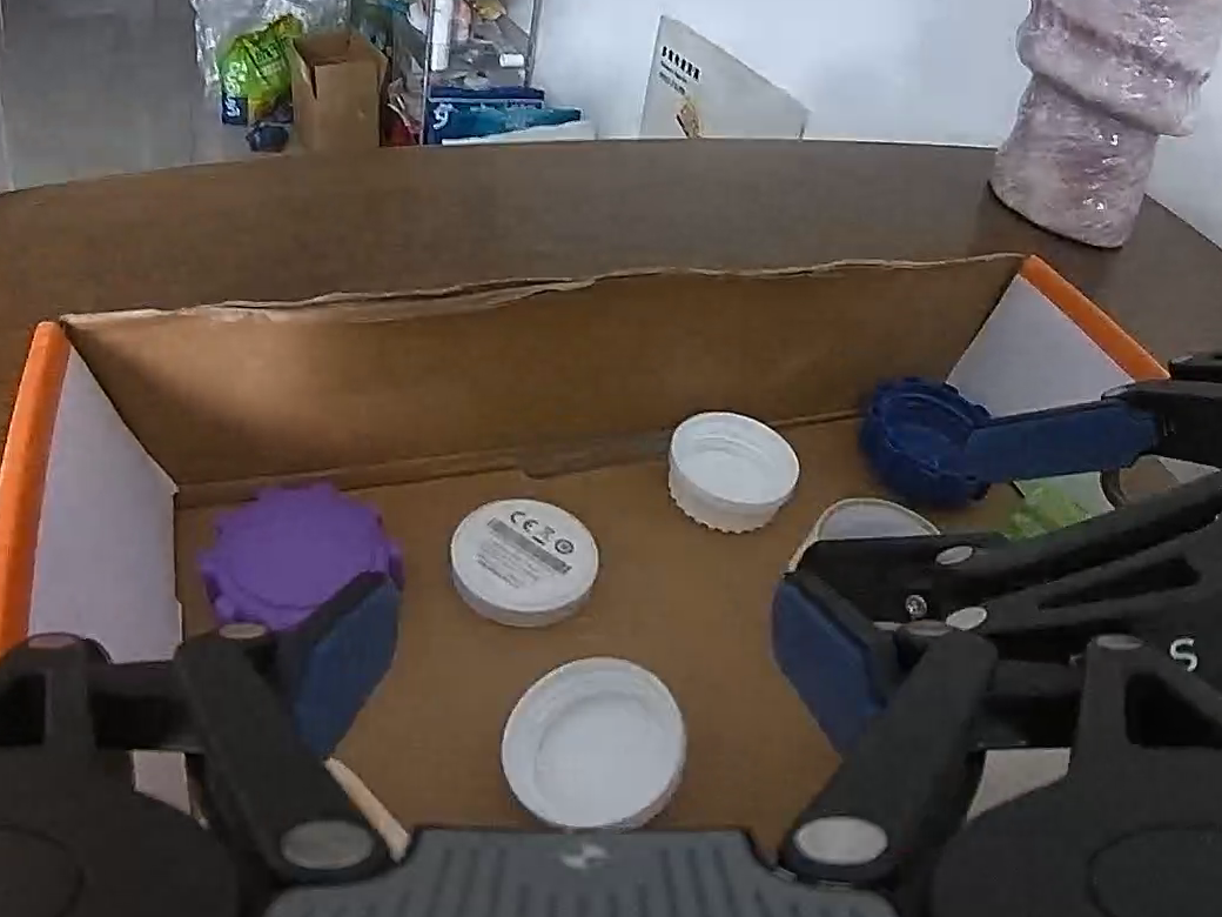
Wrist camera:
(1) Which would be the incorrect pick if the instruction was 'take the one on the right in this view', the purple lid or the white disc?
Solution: the purple lid
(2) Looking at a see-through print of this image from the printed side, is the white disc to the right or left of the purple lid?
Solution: right
